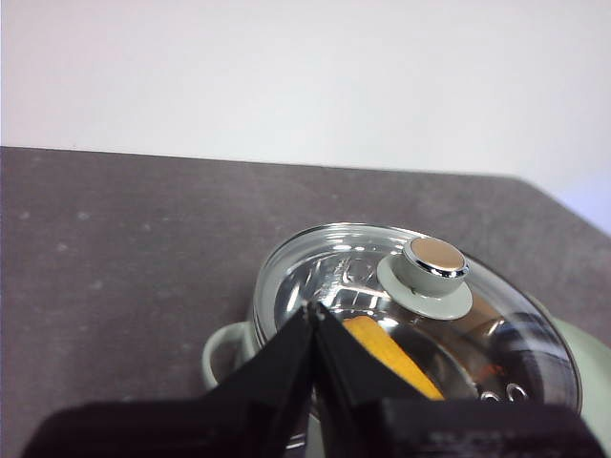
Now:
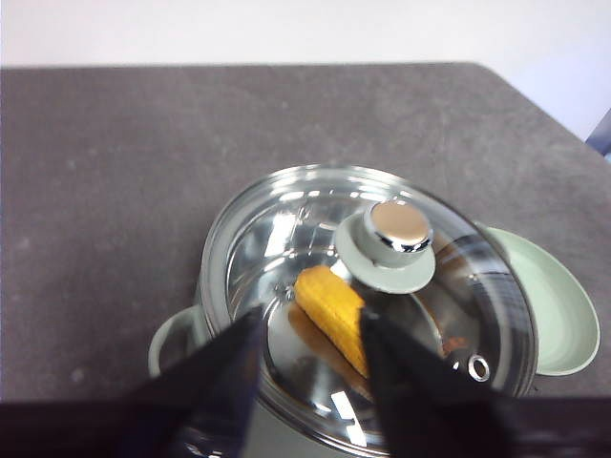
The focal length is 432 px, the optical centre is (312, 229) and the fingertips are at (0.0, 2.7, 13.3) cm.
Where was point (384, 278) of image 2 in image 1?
[423, 304]
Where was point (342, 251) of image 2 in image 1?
[383, 282]
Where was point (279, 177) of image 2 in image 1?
[326, 230]
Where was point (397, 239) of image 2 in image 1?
[435, 266]
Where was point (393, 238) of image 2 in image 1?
[431, 264]
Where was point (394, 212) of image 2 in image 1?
[432, 244]
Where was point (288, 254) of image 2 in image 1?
[334, 309]
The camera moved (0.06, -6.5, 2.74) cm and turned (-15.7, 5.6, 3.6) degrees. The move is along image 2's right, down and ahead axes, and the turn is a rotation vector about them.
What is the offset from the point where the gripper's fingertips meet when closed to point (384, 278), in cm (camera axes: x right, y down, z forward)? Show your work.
Same point in image 1: (423, 304)
Lens distortion: small
With the camera's turn undone = (423, 304) rotated by (15.7, -5.6, -3.6) degrees = (379, 179)
Parallax in y = 179 − 278 = -99 px
Pixels from centre = 179 − 229 = -50 px
Depth = (focal length × move down − pixels from centre × move ahead) / parallax = (432 × (-6.5) − (-50) × 2.74) / (-99) = (-2808 − (-137)) / (-99) = -2671 / (-99) = 27.0 cm
Right of the camera = (x − centre x) × depth / focal length = (384 − 312) × 27.0 / 432 = 4.5 cm
Down from the camera = (y − centre y) × depth / focal length = (278 − 229) × 27.0 / 432 = 3.1 cm
From the fingertips = (right, down, depth) − fingertips = (4.5, 3.1, 27.0) − (0.0, 2.7, 13.3) = (4.5, 0.4, 13.7) cm
Between the fingers? no
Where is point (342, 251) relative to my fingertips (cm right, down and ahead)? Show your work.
Same point in image 1: (383, 282)
Lens distortion: small
With the camera's turn undone = (383, 282) rotated by (15.7, -5.6, -3.6) degrees = (340, 160)
Parallax in y = 160 − 251 = -91 px
Pixels from centre = 160 − 229 = -69 px
Depth = (focal length × move down − pixels from centre × move ahead) / parallax = (432 × (-6.5) − (-69) × 2.74) / (-91) = (-2808 − (-189.06)) / (-91) = -2618.94 / (-91) = 28.8 cm
Right of the camera = (x − centre x) × depth / focal length = (342 − 312) × 28.8 / 432 = 2.0 cm
Down from the camera = (y − centre y) × depth / focal length = (251 − 229) × 28.8 / 432 = 1.5 cm
From the fingertips = (right, down, depth) − fingertips = (2.0, 1.5, 28.8) − (0.0, 2.7, 13.3) = (2.0, -1.2, 15.5) cm
Between the fingers? no
